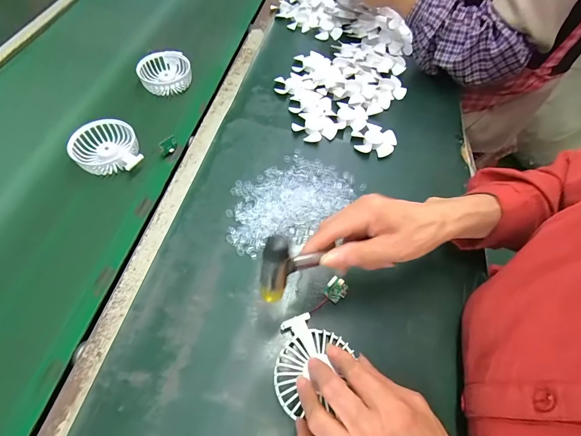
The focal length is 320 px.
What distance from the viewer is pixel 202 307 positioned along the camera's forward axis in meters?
0.363

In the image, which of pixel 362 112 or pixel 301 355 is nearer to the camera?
pixel 301 355

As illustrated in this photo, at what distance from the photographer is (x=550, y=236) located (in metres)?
0.283

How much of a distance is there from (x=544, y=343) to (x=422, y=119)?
43.5 cm

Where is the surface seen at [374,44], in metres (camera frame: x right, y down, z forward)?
(0.171, -0.352, 0.637)

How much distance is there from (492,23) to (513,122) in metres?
0.266

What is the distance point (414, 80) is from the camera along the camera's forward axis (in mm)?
604

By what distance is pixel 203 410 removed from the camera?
0.311 m

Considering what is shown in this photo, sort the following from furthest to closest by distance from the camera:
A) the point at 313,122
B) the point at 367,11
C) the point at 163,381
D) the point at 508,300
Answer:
1. the point at 367,11
2. the point at 313,122
3. the point at 163,381
4. the point at 508,300

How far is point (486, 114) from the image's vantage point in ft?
2.153

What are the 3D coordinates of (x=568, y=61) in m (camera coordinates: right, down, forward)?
(0.520, -0.292, 0.580)

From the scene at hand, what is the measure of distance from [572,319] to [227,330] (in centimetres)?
30.8

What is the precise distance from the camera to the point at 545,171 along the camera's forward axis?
336 millimetres

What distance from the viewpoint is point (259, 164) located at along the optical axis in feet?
1.576

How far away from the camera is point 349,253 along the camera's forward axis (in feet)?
0.929

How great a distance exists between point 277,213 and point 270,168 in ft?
0.283

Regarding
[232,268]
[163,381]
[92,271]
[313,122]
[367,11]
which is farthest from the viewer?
[92,271]

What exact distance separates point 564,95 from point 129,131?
4.783 ft

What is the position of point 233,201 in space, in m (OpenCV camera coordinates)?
(-0.078, -0.023, 0.437)

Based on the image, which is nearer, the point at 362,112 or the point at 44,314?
the point at 362,112

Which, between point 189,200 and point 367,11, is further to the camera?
point 367,11

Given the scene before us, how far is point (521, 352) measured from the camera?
0.254m

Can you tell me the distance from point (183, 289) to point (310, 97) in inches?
14.90
